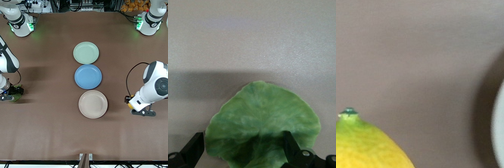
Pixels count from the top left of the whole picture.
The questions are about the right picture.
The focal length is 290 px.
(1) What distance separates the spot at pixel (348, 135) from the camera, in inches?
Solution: Close to 4.7 inches.
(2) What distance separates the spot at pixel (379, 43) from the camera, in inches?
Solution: Close to 10.9 inches.
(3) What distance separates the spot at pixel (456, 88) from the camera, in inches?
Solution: Close to 11.7 inches.
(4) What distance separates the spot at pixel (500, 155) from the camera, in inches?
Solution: Close to 11.5 inches.
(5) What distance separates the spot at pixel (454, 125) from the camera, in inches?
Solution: Close to 11.9 inches.
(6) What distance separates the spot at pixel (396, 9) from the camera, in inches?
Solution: Close to 10.8 inches.
